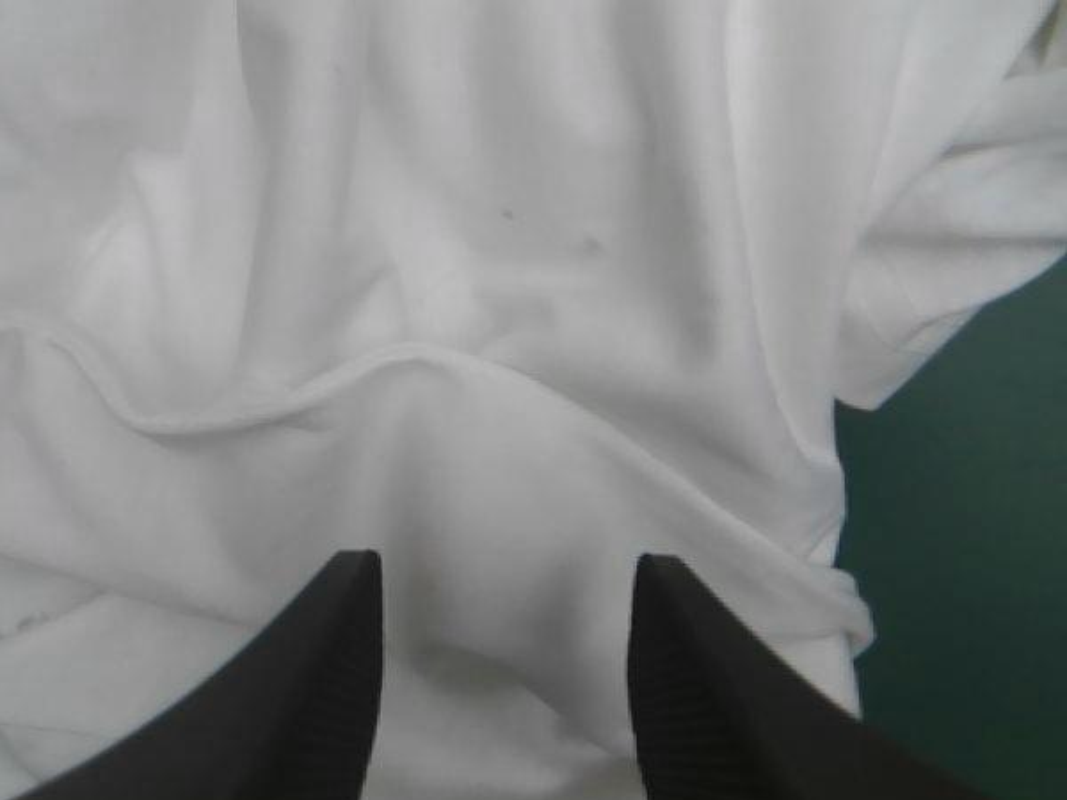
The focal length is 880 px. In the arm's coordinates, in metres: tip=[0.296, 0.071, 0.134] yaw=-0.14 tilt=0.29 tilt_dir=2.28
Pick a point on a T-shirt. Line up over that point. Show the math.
T-shirt: at (500, 294)
Going straight down, the gripper lands at: (556, 511)
Gap right in the picture ≈ -0.014 m
Gap up in the picture ≈ 0.040 m
Picture right, in the arm's axes = (cos(yaw), sin(yaw)) = (cos(-0.14), sin(-0.14)) = (0.990, -0.140)
Picture up, in the arm's axes = (-sin(yaw), cos(yaw)) = (0.140, 0.990)
Move = gap right × picture right + gap up × picture up = -0.014 × (0.990, -0.140) + 0.040 × (0.140, 0.990) = (-0.008, 0.042) m
New position = tip + move = (0.296, 0.071) + (-0.008, 0.042) = (0.288, 0.113) m
Distance to move = √((-0.008)² + 0.042²) = 0.043 m
Lined up before moving (within 0.02 m)? 0.043 ≥ 0.02, so no
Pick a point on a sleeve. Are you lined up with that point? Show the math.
Sleeve: at (978, 223)
Going straight down, the gripper lands at: (556, 511)
Gap right in the picture ≈ 0.069 m
Gap up in the picture ≈ 0.055 m
Picture right, in the arm's axes = (cos(yaw), sin(yaw)) = (cos(-0.14), sin(-0.14)) = (0.990, -0.140)
Picture up, in the arm's axes = (-sin(yaw), cos(yaw)) = (0.140, 0.990)
Move = gap right × picture right + gap up × picture up = 0.069 × (0.990, -0.140) + 0.055 × (0.140, 0.990) = (0.076, 0.045) m
New position = tip + move = (0.296, 0.071) + (0.076, 0.045) = (0.372, 0.116) m
Distance to move = √(0.076² + 0.045²) = 0.088 m
Lined up (within 0.02 m)? 0.088 ≥ 0.02, so no
